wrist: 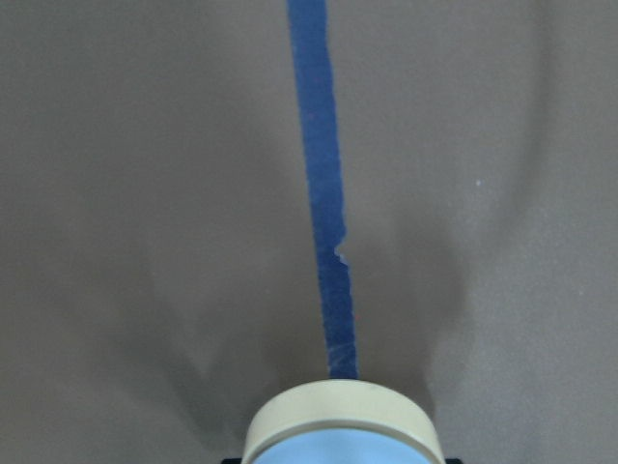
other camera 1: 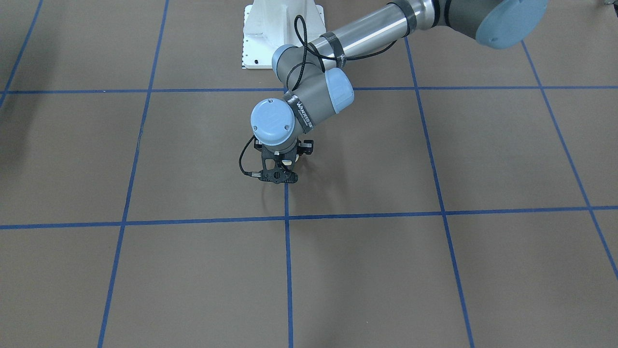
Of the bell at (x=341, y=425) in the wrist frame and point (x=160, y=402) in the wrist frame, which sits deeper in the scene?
Point (x=160, y=402) in the wrist frame.

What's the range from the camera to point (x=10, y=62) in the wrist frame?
Roughly 0.119 metres.

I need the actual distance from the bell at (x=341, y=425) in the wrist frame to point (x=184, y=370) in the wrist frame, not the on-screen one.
Roughly 0.063 metres.

